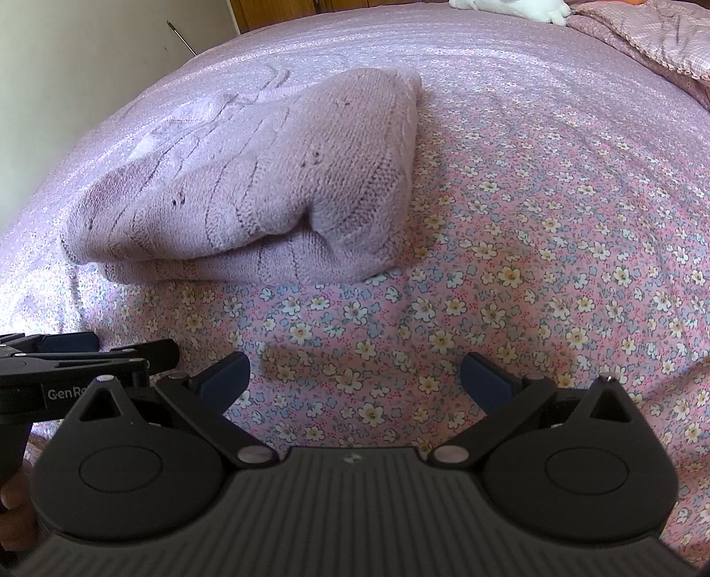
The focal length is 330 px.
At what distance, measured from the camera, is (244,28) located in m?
2.695

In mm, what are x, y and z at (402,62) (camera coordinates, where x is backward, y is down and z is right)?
(-371, -278, 61)

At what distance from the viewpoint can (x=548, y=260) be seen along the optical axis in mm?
150

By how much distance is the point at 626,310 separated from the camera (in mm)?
127

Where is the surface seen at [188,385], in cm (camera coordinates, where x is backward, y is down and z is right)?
(-8.4, 3.2, -4.9)

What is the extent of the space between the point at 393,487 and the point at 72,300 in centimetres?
28.1

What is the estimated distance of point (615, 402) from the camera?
0.203ft

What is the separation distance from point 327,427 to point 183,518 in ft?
0.338

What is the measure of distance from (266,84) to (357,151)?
1.237ft

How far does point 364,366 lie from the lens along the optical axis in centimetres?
14.3

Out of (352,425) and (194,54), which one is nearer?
(352,425)

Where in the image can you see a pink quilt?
(656, 40)

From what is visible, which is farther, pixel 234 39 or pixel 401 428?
pixel 234 39

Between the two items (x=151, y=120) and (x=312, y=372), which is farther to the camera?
(x=151, y=120)

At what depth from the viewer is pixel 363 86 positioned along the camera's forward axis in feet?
0.530

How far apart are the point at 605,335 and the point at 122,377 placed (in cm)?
21.4

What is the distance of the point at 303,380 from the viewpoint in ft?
0.476

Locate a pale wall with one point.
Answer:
[89, 58]

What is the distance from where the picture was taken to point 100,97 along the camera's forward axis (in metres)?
1.394
